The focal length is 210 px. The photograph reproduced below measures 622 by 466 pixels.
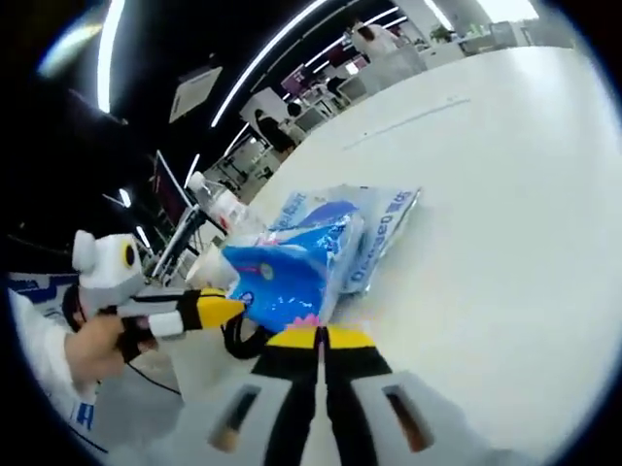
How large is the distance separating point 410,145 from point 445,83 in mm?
324

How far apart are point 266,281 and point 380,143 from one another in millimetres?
286

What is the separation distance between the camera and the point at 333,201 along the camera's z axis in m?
0.249

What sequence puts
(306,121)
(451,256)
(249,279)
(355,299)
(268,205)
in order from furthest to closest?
(306,121) > (268,205) > (249,279) > (355,299) > (451,256)

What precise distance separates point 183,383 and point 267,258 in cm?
31.3

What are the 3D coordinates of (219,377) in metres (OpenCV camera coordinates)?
(-0.125, 0.175, 0.183)

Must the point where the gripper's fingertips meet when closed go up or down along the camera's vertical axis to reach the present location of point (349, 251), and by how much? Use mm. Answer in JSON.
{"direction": "up", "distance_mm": 44}

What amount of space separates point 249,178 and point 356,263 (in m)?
5.311

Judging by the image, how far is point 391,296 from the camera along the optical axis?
130 mm

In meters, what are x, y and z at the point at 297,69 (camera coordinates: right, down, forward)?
(-0.373, -2.797, 2.559)

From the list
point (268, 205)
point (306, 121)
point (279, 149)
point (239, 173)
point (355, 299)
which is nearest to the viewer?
point (355, 299)

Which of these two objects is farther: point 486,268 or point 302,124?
point 302,124

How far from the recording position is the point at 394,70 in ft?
2.748

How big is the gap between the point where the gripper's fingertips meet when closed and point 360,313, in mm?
20

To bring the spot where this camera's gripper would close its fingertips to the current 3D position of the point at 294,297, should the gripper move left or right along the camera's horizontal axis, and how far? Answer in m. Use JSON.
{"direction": "left", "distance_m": 0.031}

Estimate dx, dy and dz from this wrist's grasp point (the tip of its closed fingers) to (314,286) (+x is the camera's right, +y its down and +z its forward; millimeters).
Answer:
(-15, -18, 16)

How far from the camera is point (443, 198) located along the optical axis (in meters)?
0.150

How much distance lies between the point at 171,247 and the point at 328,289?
1.792ft

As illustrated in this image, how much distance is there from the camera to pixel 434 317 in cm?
9.9

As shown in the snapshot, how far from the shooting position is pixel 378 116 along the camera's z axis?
431 mm

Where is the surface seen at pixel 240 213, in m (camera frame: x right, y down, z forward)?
(-0.137, -0.039, 0.331)

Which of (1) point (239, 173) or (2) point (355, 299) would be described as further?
(1) point (239, 173)

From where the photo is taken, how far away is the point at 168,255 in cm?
46.0

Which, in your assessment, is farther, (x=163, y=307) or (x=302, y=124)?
(x=302, y=124)

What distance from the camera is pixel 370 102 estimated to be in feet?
2.149

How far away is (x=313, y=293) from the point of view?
14.3cm

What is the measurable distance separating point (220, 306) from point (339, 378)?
14.3 cm
